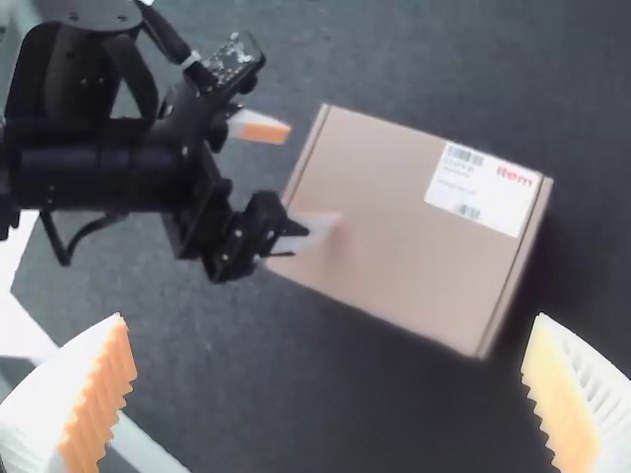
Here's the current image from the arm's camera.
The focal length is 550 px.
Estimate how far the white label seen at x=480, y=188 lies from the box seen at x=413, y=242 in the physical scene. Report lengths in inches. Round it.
2
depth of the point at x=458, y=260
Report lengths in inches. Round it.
13
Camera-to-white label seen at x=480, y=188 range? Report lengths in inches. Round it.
13
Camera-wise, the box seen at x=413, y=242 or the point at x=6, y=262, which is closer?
box seen at x=413, y=242
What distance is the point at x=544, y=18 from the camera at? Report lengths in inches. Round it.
17
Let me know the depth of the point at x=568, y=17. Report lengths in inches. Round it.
17
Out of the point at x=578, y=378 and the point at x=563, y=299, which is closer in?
point at x=578, y=378
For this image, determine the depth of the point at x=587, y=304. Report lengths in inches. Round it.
15
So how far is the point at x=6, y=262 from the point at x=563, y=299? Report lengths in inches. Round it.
27
